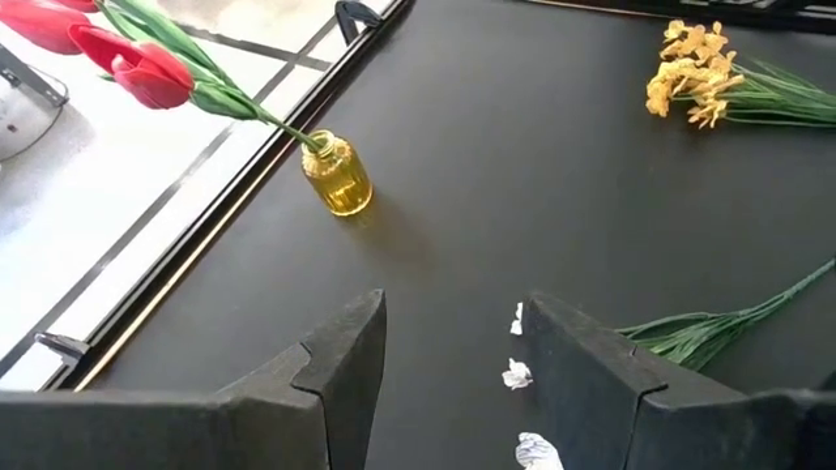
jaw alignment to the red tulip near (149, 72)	Left 14.6 cm and up 6.2 cm.
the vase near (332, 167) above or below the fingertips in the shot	Above.
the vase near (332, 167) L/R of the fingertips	Left.
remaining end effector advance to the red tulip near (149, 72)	12.8 cm.
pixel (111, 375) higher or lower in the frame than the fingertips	Lower.
